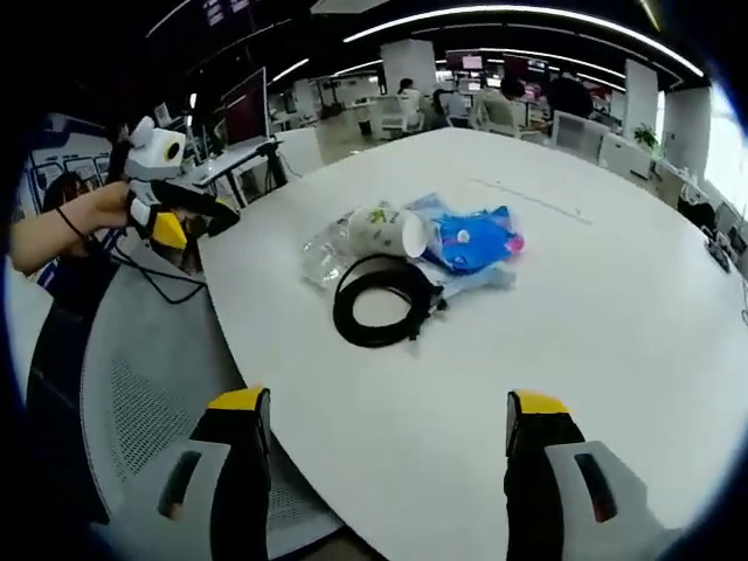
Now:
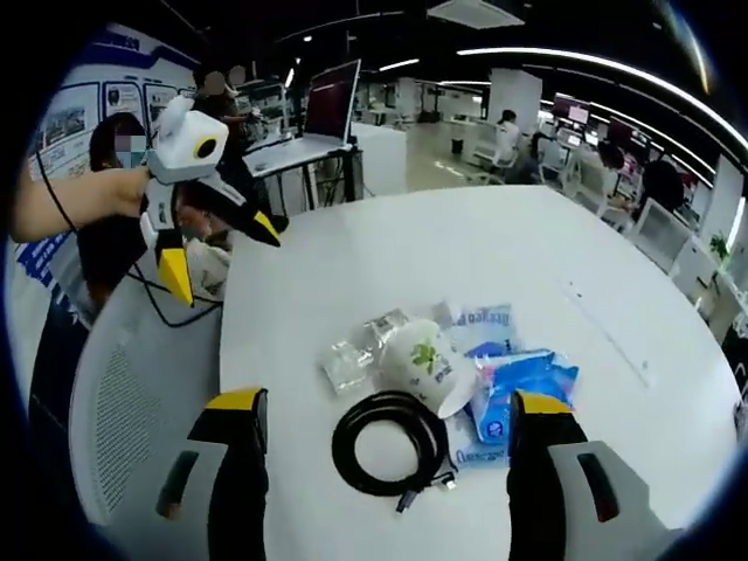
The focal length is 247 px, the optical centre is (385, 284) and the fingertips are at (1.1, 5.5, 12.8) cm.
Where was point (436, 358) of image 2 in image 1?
[386, 213]
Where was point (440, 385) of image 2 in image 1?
[395, 223]
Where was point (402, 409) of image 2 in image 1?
[379, 269]
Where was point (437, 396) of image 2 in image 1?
[397, 231]
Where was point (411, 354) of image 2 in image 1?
[368, 219]
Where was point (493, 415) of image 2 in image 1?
[454, 251]
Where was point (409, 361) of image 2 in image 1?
[368, 223]
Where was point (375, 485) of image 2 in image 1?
[382, 335]
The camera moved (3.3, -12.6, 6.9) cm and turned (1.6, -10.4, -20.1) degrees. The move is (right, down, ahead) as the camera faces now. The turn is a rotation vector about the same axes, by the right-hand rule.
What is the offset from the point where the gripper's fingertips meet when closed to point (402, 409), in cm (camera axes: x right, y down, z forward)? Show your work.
Same point in image 1: (379, 269)
Lens distortion: too large to triangulate
Depth ≈ 23.4 cm
Right of the camera ≈ 1.8 cm
Down from the camera ≈ 13.1 cm
Offset = (right, down, depth) - fingertips = (1.8, 13.1, 23.4) - (1.1, 5.5, 12.8) = (0.7, 7.6, 10.6) cm
Between the fingers? no
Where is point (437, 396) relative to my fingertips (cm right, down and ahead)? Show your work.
Same point in image 1: (397, 231)
Lens distortion: too large to triangulate
Depth ≈ 18.5 cm
Right of the camera ≈ 4.3 cm
Down from the camera ≈ 9.2 cm
Offset = (right, down, depth) - fingertips = (4.3, 9.2, 18.5) - (1.1, 5.5, 12.8) = (3.2, 3.7, 5.7) cm
Between the fingers? no
